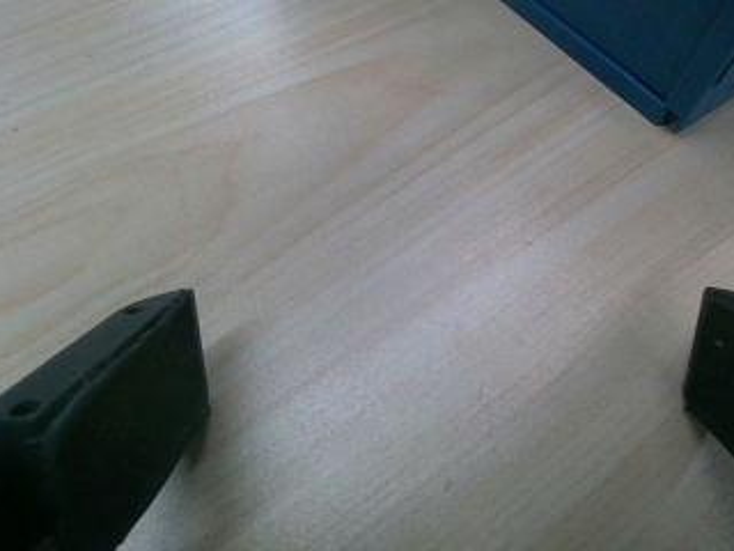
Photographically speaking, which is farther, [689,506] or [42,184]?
[42,184]

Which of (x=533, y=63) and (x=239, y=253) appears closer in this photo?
(x=239, y=253)

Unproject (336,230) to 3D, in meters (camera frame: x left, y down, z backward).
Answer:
(0.007, -0.010, -0.117)

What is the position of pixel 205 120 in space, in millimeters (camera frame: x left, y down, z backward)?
(43, -41, -135)

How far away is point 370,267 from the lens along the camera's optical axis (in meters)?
0.112

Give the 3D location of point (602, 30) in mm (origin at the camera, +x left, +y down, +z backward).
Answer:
(-61, -64, -126)

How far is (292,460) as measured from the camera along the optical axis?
0.095 m

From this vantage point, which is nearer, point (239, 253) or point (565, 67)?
point (239, 253)

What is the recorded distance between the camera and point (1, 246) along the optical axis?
0.393 ft

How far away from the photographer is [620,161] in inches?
4.79

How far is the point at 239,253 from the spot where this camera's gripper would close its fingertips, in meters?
0.047

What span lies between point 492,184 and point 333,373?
0.195 ft

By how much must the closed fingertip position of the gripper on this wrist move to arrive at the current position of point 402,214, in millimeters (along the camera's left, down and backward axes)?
(7, -22, -5)

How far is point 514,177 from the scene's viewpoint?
121 millimetres

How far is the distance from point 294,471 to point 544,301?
0.062m

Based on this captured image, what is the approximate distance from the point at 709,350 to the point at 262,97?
120 millimetres

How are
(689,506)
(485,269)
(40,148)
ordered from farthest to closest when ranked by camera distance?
(40,148)
(485,269)
(689,506)

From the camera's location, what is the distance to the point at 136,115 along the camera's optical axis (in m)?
0.137

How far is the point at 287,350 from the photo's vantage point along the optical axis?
0.105 meters

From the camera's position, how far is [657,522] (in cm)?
8.6

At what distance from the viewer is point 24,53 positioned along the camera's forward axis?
0.150 metres

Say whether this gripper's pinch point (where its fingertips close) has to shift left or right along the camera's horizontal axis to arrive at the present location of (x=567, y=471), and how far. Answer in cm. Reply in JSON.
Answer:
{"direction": "right", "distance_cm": 2.1}

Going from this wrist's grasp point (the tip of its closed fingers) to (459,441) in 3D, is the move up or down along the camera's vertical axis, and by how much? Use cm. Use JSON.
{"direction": "down", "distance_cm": 2.4}

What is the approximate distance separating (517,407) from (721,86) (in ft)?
0.299

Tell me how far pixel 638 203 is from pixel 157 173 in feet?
0.390

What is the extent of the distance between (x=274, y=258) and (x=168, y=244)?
0.083 ft

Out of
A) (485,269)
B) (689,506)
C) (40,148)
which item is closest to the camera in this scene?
(689,506)
